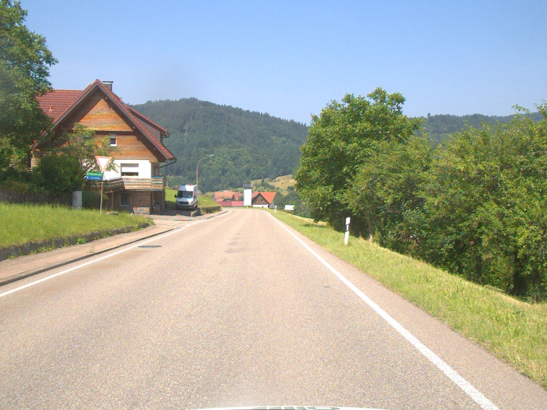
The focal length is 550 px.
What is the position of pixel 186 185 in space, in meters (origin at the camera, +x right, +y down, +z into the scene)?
(-9.83, -2.12, 62.46)

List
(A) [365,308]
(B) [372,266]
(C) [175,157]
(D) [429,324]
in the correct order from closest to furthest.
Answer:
(D) [429,324], (A) [365,308], (B) [372,266], (C) [175,157]

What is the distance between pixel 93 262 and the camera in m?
13.8

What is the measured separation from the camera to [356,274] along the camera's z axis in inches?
470

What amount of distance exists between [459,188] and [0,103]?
22.6 metres

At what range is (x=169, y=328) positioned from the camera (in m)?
6.67

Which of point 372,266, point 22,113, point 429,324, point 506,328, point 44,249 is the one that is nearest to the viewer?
point 506,328

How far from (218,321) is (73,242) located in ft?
42.4

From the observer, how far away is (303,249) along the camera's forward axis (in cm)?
1823

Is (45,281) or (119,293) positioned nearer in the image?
(119,293)

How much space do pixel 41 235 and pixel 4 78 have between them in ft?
50.3

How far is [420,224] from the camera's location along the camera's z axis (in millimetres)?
23221

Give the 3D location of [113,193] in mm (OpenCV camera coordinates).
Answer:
(-14110, -1002, 48510)

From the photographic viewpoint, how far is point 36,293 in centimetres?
908

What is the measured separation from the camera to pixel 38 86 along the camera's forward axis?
31071mm

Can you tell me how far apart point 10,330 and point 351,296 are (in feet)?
16.8

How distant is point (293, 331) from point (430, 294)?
328 centimetres

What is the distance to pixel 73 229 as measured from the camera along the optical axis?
18.9 m

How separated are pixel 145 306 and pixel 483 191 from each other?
37.5ft

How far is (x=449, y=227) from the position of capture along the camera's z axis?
2092 cm

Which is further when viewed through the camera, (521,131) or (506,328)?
(521,131)

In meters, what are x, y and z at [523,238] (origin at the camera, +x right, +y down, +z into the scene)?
(6.20, 0.78, 13.76)

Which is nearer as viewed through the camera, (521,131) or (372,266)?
(372,266)
